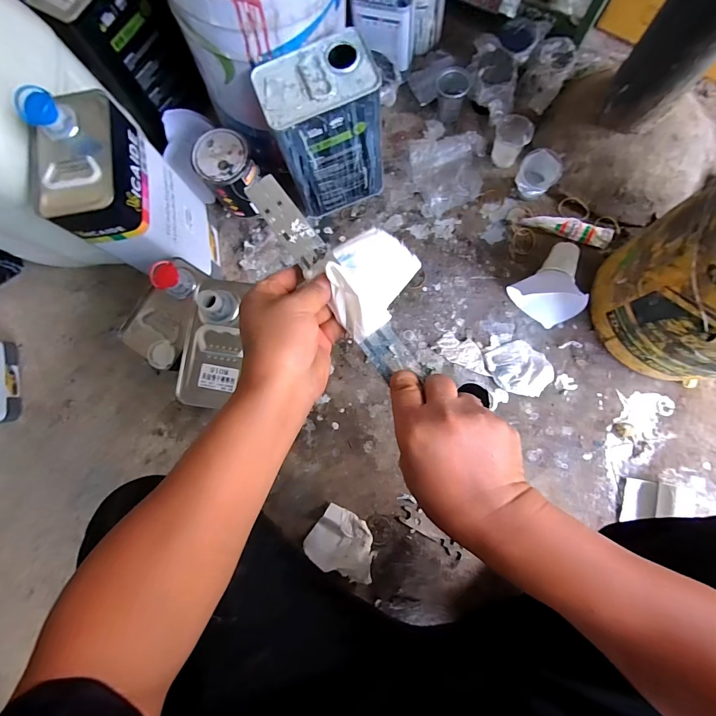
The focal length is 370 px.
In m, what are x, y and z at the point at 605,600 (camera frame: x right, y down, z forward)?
(0.153, 0.150, 0.226)

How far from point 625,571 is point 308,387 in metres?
0.24

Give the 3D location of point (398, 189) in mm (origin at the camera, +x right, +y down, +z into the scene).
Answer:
(87, -360, 780)

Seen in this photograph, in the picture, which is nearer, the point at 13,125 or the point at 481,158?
the point at 13,125

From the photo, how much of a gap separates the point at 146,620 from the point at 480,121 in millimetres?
957

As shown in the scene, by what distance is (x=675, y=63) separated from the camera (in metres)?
0.53

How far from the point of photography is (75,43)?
2.016 ft

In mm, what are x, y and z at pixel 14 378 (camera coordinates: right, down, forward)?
(-715, 43, 761)

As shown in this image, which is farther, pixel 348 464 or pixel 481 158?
pixel 481 158

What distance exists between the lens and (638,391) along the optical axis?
2.199 ft

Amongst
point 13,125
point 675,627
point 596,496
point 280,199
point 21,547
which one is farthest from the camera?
point 21,547

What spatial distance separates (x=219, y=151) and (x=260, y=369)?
1.966 ft

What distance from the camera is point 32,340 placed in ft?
2.62

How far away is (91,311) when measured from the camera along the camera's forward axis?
80.7cm

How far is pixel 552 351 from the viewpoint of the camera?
69.3 cm

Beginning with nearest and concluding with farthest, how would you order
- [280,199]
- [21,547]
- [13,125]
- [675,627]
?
1. [675,627]
2. [280,199]
3. [13,125]
4. [21,547]

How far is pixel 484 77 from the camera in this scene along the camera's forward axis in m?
0.71

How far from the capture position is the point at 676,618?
0.22m

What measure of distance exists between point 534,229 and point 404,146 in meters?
0.33

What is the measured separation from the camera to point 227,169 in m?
0.67

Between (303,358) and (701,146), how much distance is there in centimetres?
89.1

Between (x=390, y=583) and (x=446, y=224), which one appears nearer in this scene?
(x=390, y=583)

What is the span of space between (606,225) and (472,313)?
0.31 m
